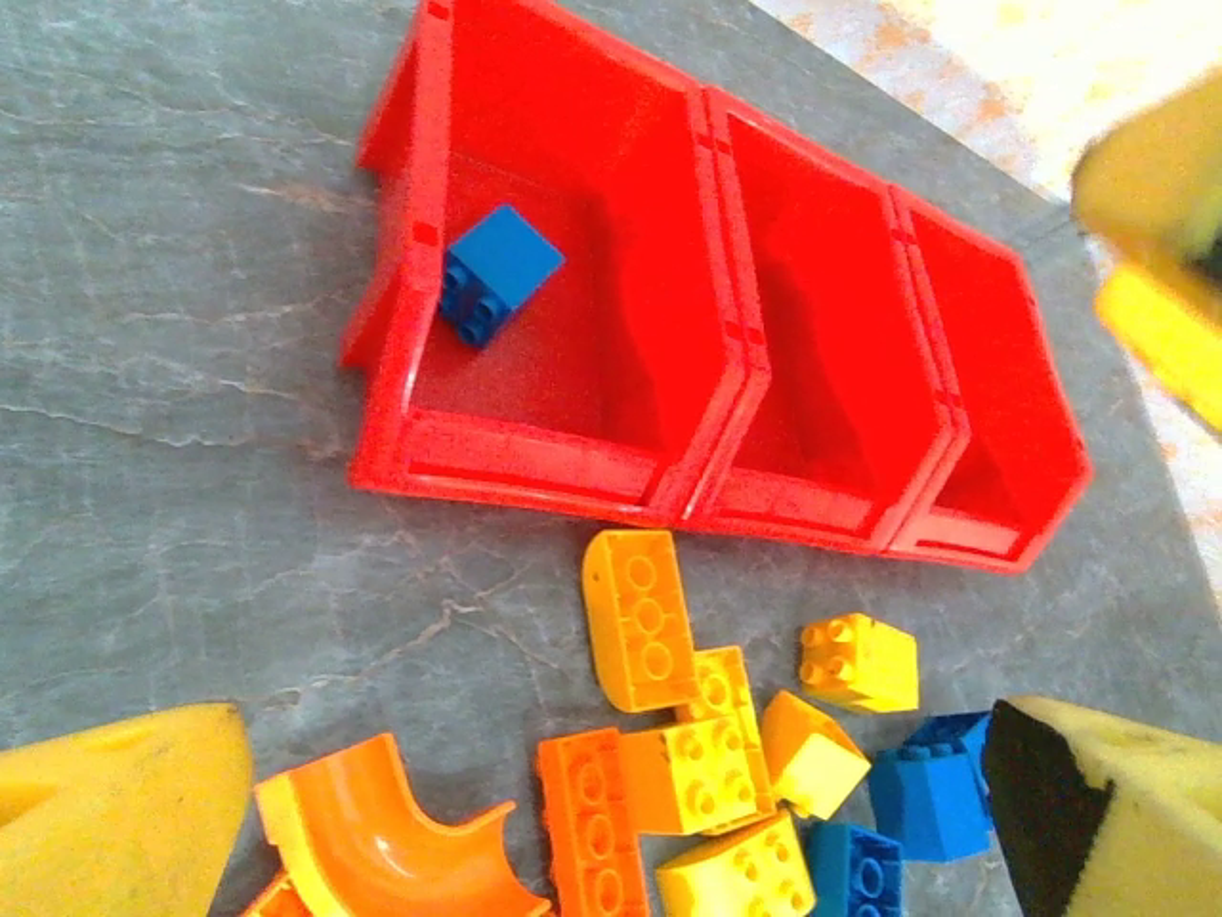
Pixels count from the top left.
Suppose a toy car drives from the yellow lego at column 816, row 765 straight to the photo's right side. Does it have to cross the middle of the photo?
no
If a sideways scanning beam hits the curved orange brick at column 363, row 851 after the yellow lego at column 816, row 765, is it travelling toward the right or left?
left
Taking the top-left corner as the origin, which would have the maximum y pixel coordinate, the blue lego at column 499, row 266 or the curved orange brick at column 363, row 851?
the curved orange brick
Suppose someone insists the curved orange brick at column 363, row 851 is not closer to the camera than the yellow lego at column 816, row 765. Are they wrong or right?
wrong
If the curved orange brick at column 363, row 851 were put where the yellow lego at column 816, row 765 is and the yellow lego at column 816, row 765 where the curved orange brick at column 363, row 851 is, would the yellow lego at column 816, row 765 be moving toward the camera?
yes
